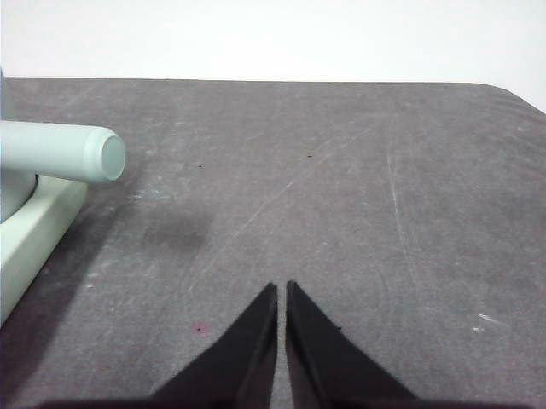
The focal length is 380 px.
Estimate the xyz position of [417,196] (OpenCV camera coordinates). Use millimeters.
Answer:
(137, -7, 384)

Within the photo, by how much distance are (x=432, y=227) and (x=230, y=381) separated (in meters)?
0.309

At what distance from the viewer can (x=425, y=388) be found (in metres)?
0.219

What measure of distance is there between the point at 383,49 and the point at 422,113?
15.8cm

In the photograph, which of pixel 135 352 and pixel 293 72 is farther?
pixel 293 72

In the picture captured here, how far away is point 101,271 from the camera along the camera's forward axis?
0.940 ft

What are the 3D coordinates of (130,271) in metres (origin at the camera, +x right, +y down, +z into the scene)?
(-0.111, 0.051, 0.288)

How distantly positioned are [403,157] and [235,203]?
0.215 meters

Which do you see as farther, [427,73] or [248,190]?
[427,73]

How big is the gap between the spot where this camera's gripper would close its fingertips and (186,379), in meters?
0.055

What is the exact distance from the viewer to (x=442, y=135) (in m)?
0.509

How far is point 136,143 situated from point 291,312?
0.413 metres

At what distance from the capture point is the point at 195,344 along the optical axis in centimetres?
23.8

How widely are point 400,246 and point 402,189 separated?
0.092 metres

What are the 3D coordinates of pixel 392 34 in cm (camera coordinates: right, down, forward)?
(18.7, -28.2, 64.4)

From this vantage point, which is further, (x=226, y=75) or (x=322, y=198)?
(x=226, y=75)

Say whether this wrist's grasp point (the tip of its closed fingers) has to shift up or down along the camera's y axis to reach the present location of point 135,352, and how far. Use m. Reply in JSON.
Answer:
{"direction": "down", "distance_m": 0.060}

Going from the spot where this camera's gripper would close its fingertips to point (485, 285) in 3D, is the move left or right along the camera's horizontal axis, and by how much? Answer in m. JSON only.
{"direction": "right", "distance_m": 0.151}

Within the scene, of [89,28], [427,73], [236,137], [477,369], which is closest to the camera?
[477,369]

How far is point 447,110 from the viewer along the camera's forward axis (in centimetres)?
58.9

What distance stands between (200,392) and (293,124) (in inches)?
18.92

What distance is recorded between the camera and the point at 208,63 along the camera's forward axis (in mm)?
663

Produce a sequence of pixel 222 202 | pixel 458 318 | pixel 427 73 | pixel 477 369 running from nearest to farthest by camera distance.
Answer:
pixel 477 369
pixel 458 318
pixel 222 202
pixel 427 73

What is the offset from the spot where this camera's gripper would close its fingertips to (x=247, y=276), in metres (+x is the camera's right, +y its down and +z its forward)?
(-0.025, 0.025, 0.164)

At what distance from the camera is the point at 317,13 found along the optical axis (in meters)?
0.628

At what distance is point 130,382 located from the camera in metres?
0.217

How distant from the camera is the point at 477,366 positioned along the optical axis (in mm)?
232
